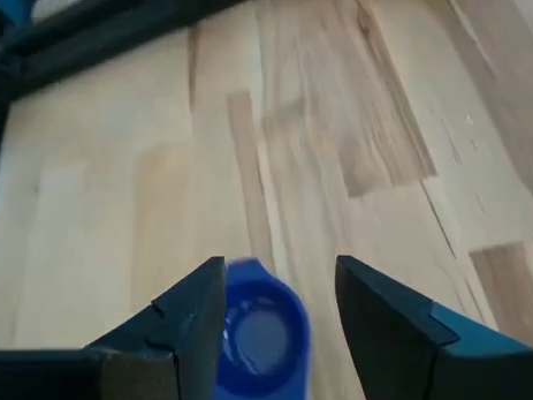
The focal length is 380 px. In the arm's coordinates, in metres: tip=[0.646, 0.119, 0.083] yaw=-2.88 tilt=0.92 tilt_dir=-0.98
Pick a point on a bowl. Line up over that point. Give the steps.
Bowl: pixel (260, 342)
Where the gripper would land: (335, 321)
Error right in the picture: about -0.034 m
Error up in the picture: about -0.008 m
Picture right, in the arm's axes = (cos(yaw), sin(yaw)) = (cos(-2.88), sin(-2.88)) = (-0.966, -0.259)
Picture up, in the arm's axes = (-sin(yaw), cos(yaw)) = (0.259, -0.966)
Move = error right * picture right + error up * picture up = -0.034 * (-0.966, -0.259) + (-0.008) * (0.259, -0.966) = (0.031, 0.017) m
Goal = tip + move = (0.646, 0.119) + (0.031, 0.017) = (0.677, 0.136) m
Length of the move = sqrt(0.031^2 + 0.017^2) = 0.035 m
Lined up before moving (within 0.02 m)? 0.035 >= 0.02, so no
